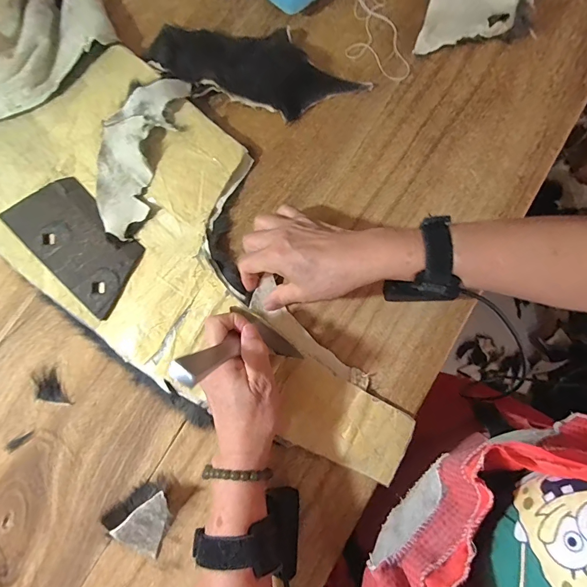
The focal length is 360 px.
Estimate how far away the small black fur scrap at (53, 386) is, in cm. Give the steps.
Opposite edges: (51, 367), (68, 405)
Physical size ≈ 4.4 cm
Size in pixels = √((68 - 51)² + (405 - 367)²) = 42 px
Depth = focal length × physical size / size in pixels = 360 × 4.4 / 42 = 37.7 cm
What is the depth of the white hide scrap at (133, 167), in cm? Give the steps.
Opposite edges: (163, 78), (108, 234)
Physical size ≈ 18.9 cm
Size in pixels = √((163 - 108)² + (234 - 78)²) = 165 px
Depth = focal length × physical size / size in pixels = 360 × 18.9 / 165 = 41.2 cm
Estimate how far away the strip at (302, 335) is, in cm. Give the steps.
Opposite edges: (260, 280), (366, 391)
Physical size ≈ 16.5 cm
Size in pixels = √((366 - 260)² + (391 - 280)²) = 153 px
Depth = focal length × physical size / size in pixels = 360 × 16.5 / 153 = 38.8 cm
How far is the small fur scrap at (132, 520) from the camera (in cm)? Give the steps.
Opposite edges: (157, 482), (131, 549)
Physical size ≈ 7.1 cm
Size in pixels = √((157 - 131)² + (549 - 482)²) = 72 px
Depth = focal length × physical size / size in pixels = 360 × 7.1 / 72 = 35.5 cm
